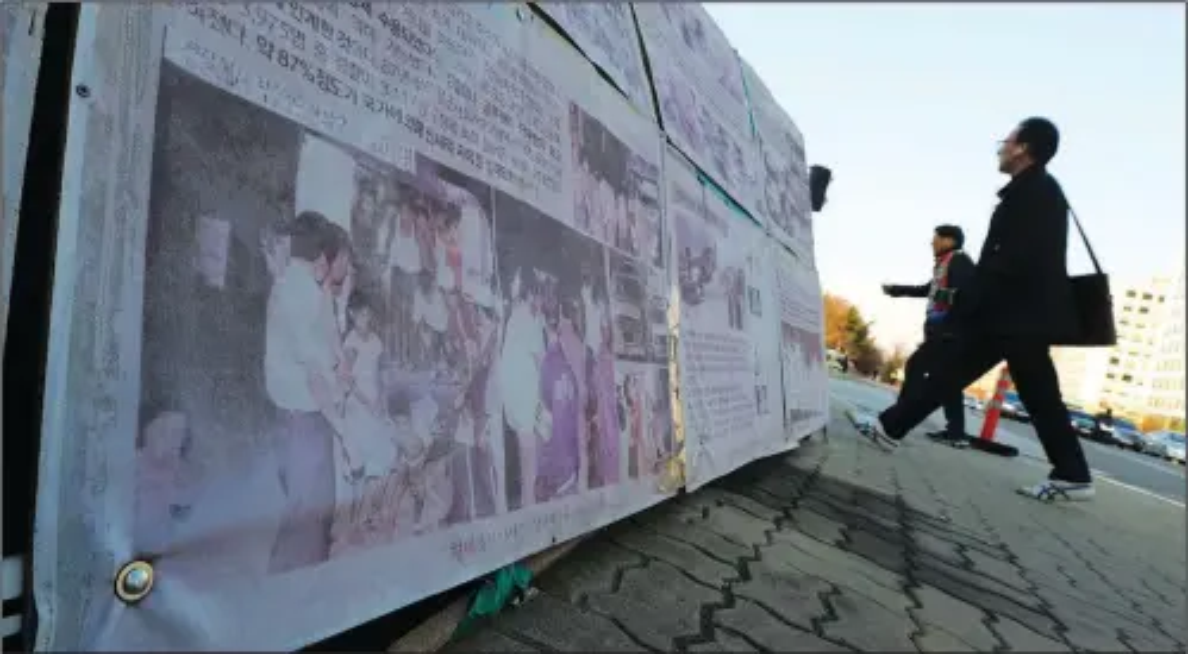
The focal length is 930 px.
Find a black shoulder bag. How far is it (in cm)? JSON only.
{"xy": [1091, 303], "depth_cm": 391.7}
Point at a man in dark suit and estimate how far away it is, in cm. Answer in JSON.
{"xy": [1015, 315], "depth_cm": 393.1}
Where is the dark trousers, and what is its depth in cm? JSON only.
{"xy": [1024, 376], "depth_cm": 394.5}
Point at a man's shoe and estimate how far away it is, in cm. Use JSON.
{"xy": [1058, 491], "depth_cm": 406.7}
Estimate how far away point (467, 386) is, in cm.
191.3
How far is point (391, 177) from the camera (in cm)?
182.9
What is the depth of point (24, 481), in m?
1.499
